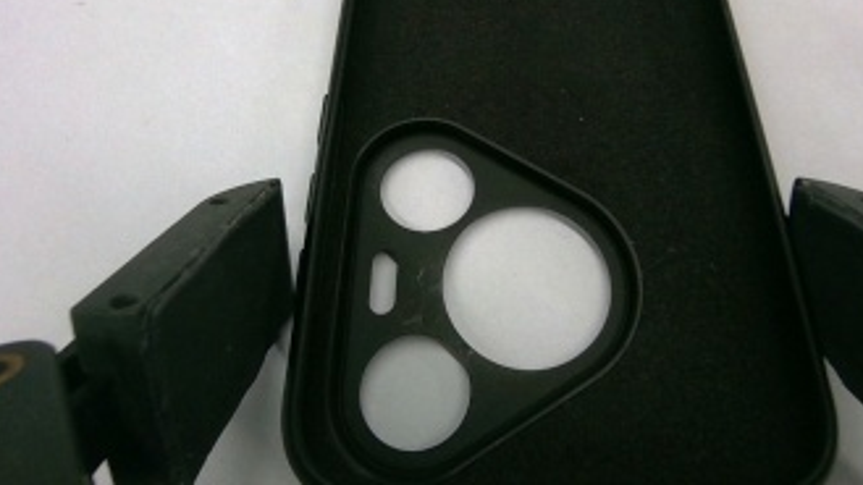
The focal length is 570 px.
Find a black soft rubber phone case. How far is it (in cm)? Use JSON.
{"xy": [541, 58], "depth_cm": 12.0}
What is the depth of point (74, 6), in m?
0.128
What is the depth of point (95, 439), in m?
0.057
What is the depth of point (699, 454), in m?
0.079
